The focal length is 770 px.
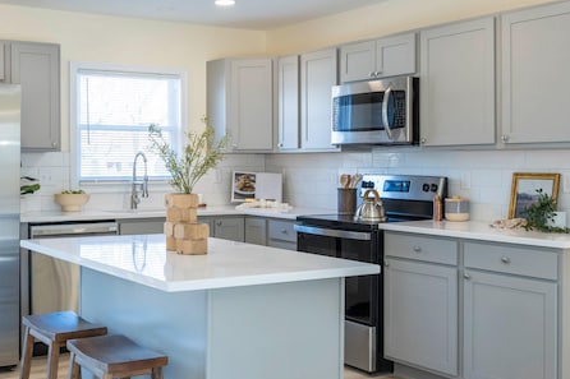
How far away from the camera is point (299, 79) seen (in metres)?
5.80

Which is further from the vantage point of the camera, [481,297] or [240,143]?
[240,143]

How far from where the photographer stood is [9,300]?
188 inches

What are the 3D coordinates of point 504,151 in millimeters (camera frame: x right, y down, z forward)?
(1303, -229, 4666)

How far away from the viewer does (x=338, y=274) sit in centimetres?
280

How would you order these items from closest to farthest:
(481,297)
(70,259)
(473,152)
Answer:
(70,259) < (481,297) < (473,152)

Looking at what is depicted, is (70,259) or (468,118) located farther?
(468,118)

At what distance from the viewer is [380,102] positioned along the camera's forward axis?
195 inches

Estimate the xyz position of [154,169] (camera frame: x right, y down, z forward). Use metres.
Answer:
(-1.05, -0.16, 6.14)

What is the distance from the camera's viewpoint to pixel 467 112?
14.8ft

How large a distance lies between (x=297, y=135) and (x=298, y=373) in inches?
122

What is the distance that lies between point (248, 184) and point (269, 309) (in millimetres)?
3602

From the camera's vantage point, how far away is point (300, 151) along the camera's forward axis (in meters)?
5.86

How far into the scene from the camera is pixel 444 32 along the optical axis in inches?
182

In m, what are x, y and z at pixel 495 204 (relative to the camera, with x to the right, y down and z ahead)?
(1.27, 0.09, 4.74)

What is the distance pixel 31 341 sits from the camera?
11.2ft

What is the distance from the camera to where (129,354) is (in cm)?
281

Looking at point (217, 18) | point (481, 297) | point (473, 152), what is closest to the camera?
point (481, 297)

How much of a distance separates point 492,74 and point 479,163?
2.25 ft

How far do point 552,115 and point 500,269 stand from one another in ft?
2.76

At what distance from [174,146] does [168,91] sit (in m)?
0.45

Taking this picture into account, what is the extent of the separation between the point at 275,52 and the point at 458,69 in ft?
7.61
